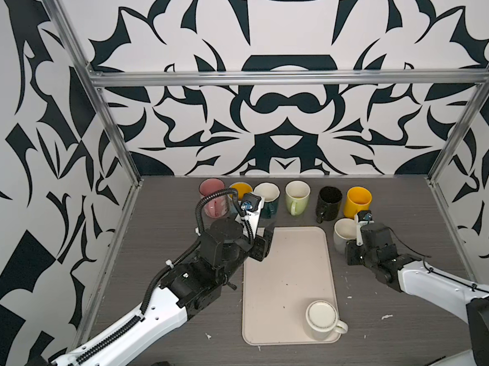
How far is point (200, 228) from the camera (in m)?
0.524
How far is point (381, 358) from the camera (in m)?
0.818
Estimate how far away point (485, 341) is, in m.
0.459
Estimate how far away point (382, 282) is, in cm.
68.6
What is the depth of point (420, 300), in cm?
61.4
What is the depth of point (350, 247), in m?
0.838
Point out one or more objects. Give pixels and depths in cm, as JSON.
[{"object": "white mug", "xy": [323, 320], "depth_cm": 80.0}, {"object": "black mug", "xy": [328, 201], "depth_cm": 104.1}, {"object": "beige serving tray", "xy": [278, 291], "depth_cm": 93.2}]
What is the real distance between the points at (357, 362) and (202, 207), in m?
0.615
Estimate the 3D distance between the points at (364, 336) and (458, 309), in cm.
38.2
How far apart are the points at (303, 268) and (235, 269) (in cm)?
41.9
